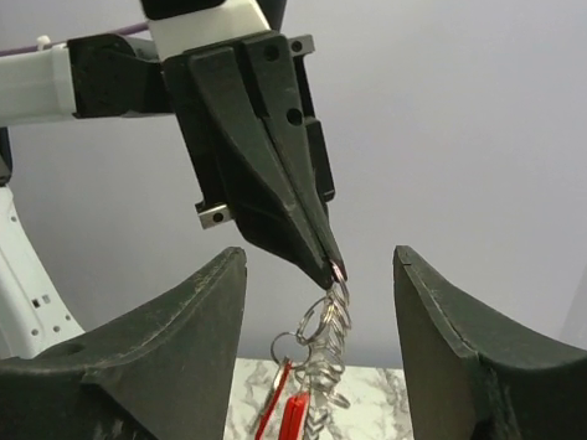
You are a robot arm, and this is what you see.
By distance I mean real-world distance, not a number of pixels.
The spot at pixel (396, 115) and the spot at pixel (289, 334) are 15.5 inches apart.
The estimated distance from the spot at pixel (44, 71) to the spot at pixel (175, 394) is 13.9 inches.
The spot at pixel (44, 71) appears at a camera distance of 14.6 inches.
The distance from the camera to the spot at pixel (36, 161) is 27.1 inches.
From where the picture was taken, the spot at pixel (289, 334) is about 32.4 inches away.
